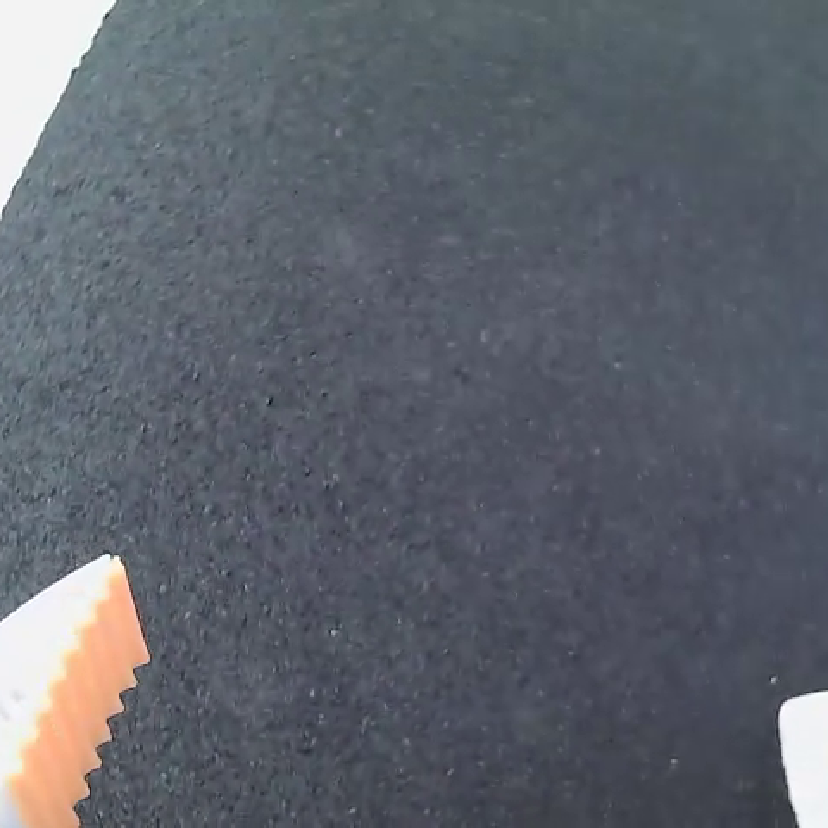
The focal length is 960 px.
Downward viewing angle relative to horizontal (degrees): 60
